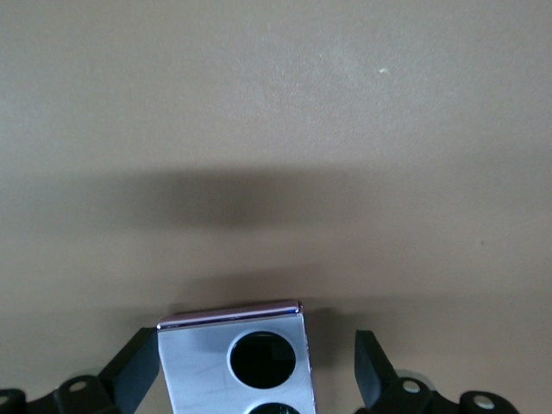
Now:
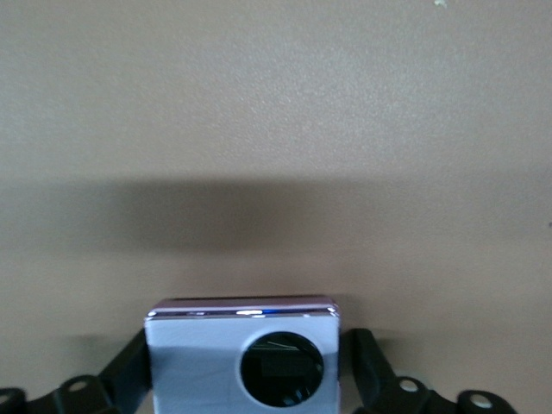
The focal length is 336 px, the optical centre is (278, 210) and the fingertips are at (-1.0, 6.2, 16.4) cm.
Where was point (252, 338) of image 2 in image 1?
[237, 338]
